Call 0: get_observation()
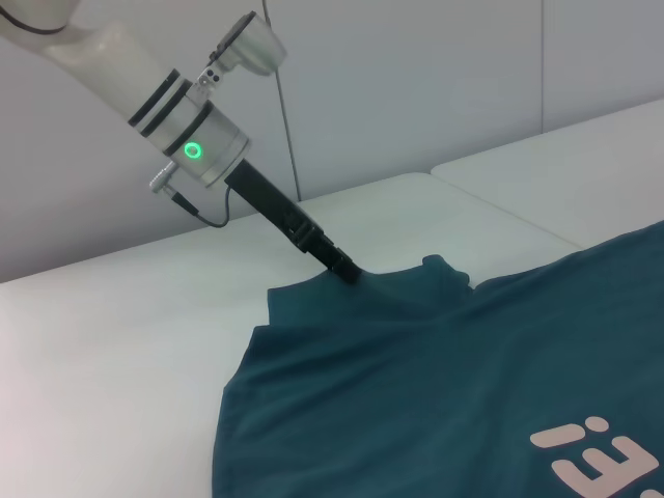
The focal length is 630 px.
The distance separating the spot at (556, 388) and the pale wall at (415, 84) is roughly 54.8 cm.
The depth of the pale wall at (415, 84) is 86.2 cm.
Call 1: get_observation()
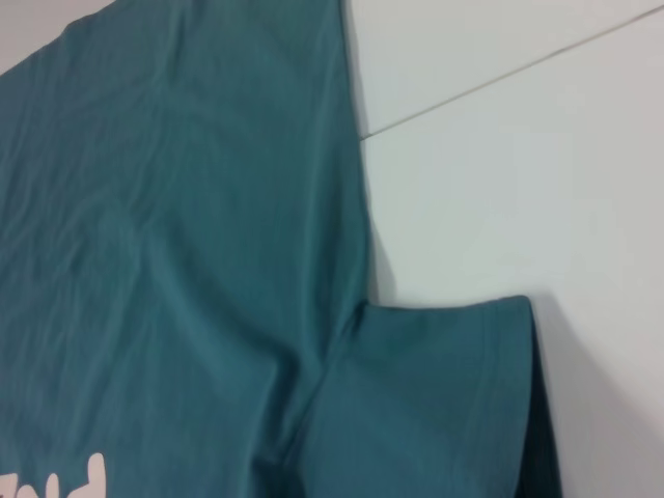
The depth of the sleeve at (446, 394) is 26.3 cm.
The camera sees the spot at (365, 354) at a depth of 28.9 cm.
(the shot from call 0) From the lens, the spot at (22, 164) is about 72.7 cm away.
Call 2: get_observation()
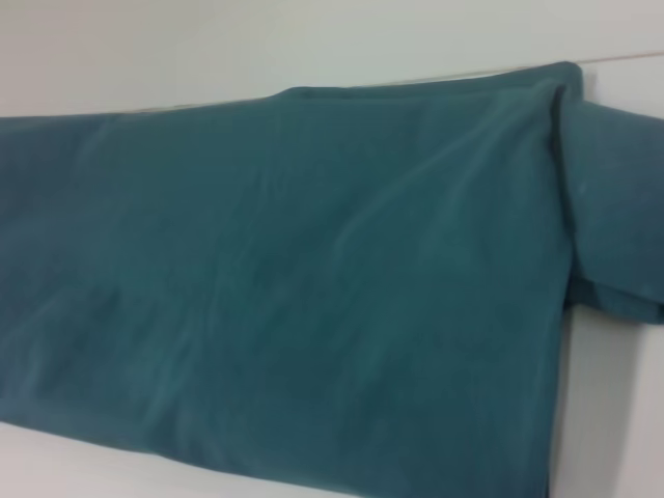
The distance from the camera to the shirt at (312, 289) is 31.0 cm.
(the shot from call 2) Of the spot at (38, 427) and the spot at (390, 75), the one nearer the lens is the spot at (38, 427).
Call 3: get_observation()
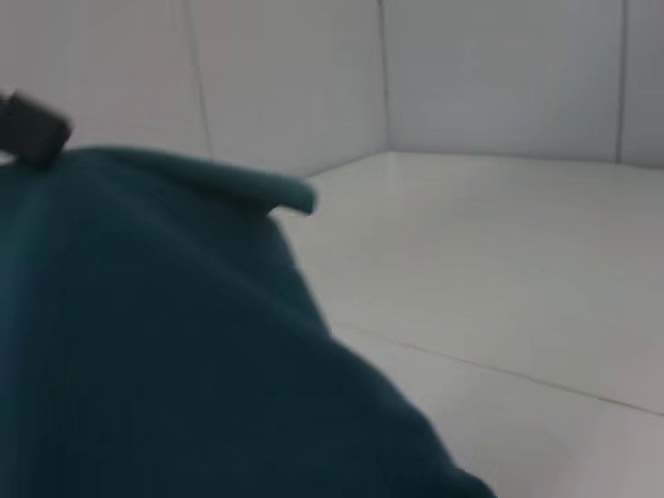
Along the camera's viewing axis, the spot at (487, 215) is 72.3 cm out.
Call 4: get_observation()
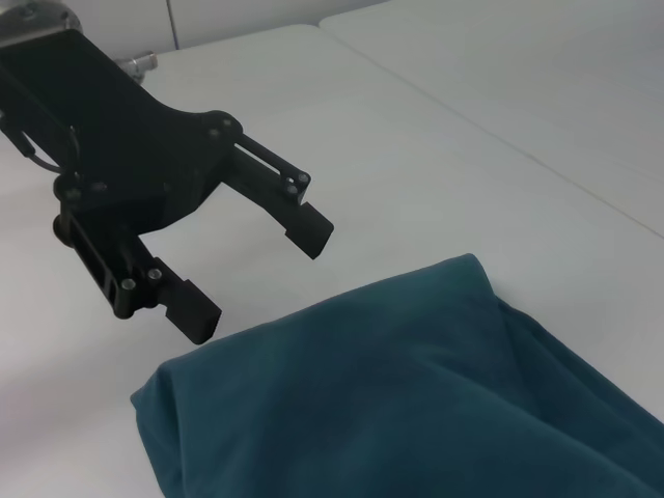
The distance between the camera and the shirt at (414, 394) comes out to 27.6 cm.
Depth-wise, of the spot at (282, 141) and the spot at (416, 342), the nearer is the spot at (416, 342).
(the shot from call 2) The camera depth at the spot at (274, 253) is 33.2 cm.
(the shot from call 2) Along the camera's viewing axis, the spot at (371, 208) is 32.3 cm out.
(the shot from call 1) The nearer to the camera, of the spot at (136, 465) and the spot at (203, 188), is the spot at (136, 465).
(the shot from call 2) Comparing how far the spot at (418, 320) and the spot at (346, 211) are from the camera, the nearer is the spot at (418, 320).
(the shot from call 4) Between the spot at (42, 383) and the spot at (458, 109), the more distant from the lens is the spot at (458, 109).
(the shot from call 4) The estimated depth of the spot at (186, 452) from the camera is 27.1 cm.
